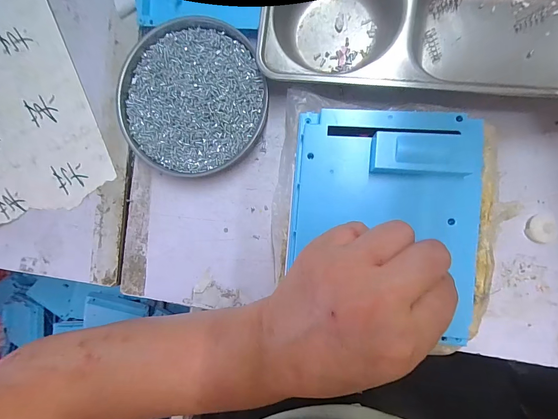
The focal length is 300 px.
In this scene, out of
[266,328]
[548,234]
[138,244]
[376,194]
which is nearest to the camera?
[266,328]

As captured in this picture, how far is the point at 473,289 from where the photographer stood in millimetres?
210

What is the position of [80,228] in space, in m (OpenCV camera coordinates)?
(-0.197, 0.019, 0.297)

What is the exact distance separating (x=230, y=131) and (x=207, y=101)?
0.114 feet

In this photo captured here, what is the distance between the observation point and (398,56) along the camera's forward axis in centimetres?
22.9

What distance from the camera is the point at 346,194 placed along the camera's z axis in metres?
0.209

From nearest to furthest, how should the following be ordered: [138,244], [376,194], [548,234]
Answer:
[376,194], [548,234], [138,244]

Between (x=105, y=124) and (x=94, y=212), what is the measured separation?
8.6 cm

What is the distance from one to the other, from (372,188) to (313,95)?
0.293 ft

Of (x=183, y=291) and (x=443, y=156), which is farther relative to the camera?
(x=183, y=291)

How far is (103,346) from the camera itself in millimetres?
197

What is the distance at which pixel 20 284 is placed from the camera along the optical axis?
2.854 ft

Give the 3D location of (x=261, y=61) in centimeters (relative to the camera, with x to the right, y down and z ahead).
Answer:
(-1.4, -11.6, 23.6)

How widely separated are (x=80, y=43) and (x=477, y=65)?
36.7 cm

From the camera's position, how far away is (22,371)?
0.195 metres

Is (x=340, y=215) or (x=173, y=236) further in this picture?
(x=173, y=236)

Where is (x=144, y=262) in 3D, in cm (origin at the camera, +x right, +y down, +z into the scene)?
(-13.5, 5.3, 29.9)

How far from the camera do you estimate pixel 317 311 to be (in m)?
0.152

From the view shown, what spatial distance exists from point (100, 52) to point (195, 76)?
0.354 ft

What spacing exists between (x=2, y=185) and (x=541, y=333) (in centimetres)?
51.9

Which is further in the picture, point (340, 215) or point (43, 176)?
point (43, 176)

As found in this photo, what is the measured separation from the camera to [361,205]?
0.206m

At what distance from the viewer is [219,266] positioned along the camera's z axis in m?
0.285
